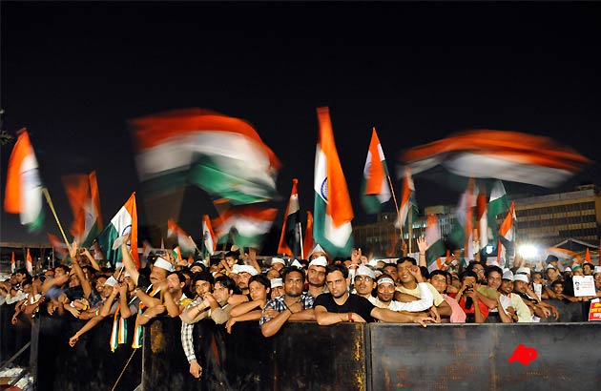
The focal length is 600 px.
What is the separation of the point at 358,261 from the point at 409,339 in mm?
4860

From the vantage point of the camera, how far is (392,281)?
21.1 feet

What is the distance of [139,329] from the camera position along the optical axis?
7508mm

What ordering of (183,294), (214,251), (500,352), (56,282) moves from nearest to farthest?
(500,352) → (183,294) → (56,282) → (214,251)

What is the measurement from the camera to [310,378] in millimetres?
5148

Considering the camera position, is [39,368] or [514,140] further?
[514,140]

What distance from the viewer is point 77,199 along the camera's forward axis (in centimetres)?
1476

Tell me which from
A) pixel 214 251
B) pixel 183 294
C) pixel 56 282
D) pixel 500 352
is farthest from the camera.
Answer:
pixel 214 251

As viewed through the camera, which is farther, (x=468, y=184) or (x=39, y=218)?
(x=468, y=184)

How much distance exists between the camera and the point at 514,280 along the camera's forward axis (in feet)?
31.1

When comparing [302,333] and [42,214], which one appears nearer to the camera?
[302,333]

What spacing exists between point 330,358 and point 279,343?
0.56m

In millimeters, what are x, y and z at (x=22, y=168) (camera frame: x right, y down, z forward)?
(-5587, -546, 12016)

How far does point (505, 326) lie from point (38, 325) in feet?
24.0

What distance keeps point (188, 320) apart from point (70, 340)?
9.53 feet

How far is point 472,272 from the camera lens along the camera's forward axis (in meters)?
8.22

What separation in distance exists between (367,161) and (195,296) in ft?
15.7

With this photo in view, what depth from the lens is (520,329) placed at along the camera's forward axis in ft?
15.4

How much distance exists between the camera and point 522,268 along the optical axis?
11500mm

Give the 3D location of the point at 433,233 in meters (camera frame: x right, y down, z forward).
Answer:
(3.05, 0.86, 13.70)

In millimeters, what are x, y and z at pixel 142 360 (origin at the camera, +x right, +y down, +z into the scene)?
(-1824, 1912, 6910)

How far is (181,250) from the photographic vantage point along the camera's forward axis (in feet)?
65.7

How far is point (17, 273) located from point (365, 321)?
1202 cm
